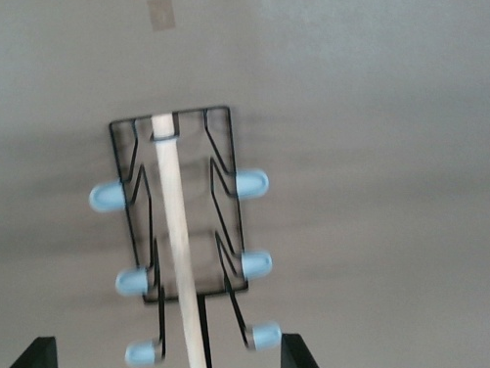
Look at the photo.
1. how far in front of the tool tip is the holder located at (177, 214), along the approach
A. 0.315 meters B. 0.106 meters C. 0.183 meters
B
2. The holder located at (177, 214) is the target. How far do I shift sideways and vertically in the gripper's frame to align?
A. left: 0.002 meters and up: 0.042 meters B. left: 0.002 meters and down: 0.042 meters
A
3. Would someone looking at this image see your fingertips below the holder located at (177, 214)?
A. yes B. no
A
